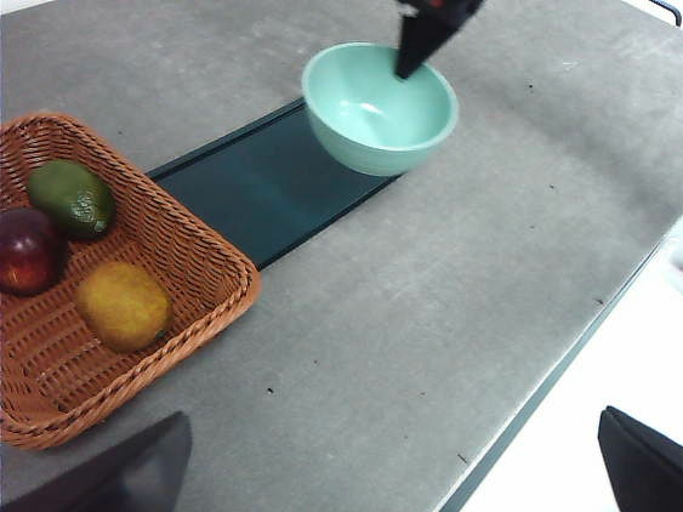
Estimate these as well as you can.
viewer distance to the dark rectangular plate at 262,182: 56.6 centimeters
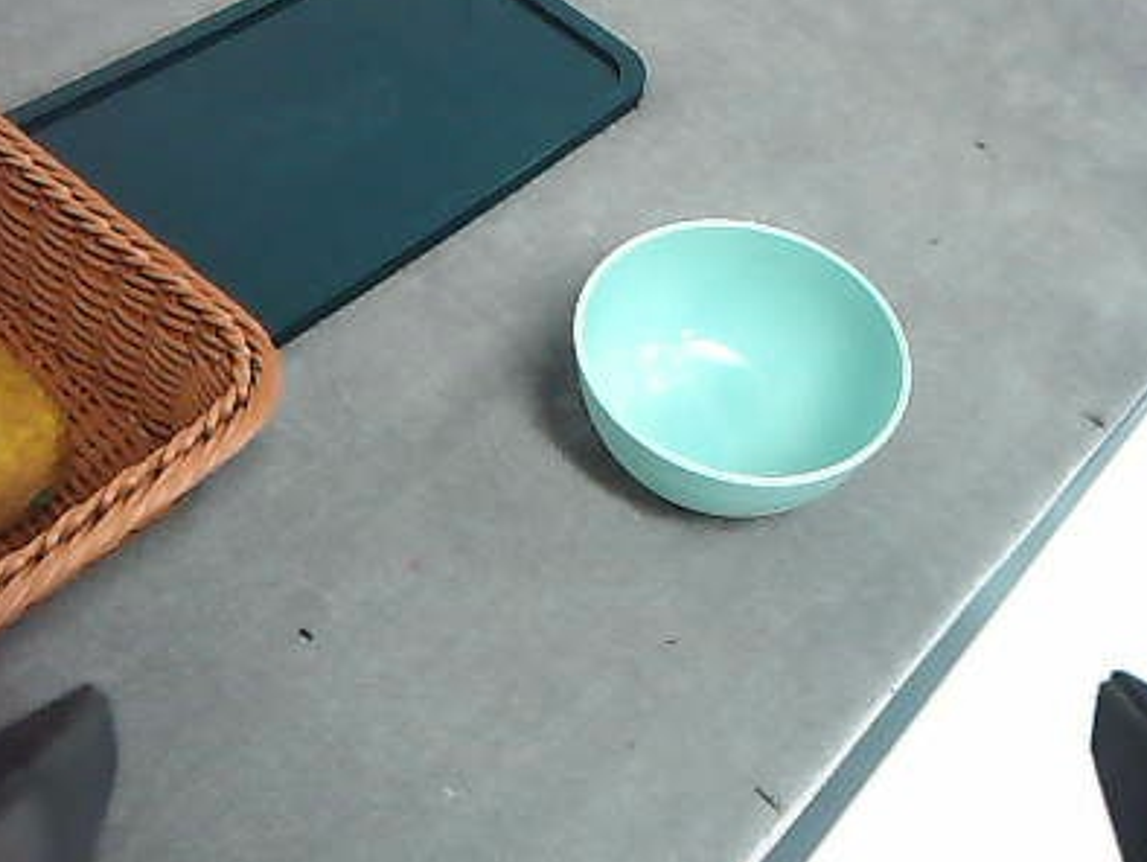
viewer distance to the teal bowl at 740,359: 50.9 centimeters
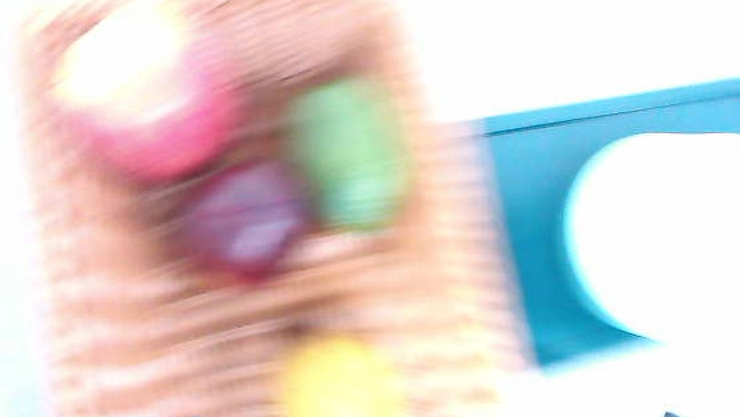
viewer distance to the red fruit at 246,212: 28.7 centimeters
